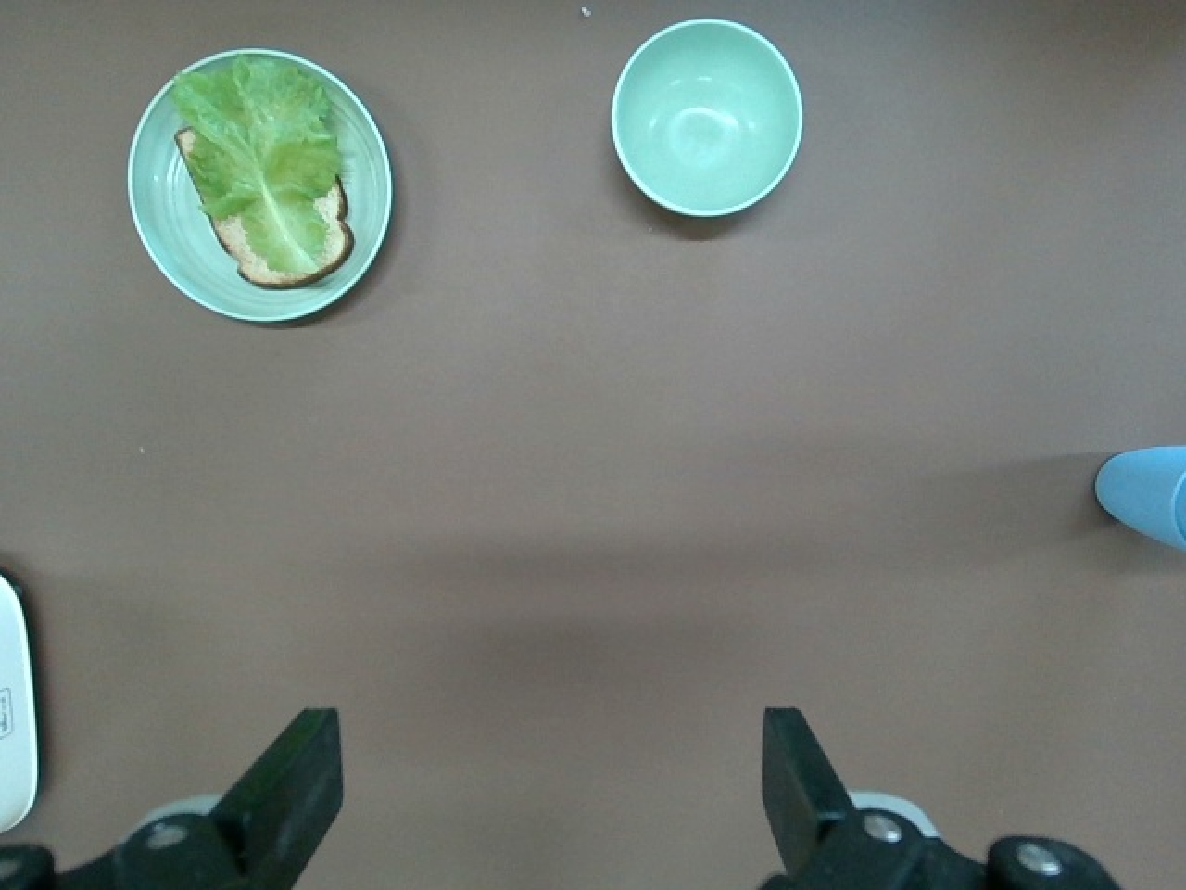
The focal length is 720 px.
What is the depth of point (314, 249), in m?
0.530
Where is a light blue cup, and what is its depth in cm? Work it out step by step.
Pixel: (1138, 483)
Endpoints: (1140, 449), (1140, 531)
Size in the image = 531 - 449 = 82 px
Actual size ≈ 6.3 cm
Distance = focal length × actual size / size in the image = 720 × 6.3 / 82 = 55.3 cm
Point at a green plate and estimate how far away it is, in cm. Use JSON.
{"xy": [175, 230], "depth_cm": 55.1}
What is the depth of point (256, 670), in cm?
60.0
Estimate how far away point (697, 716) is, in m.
0.600
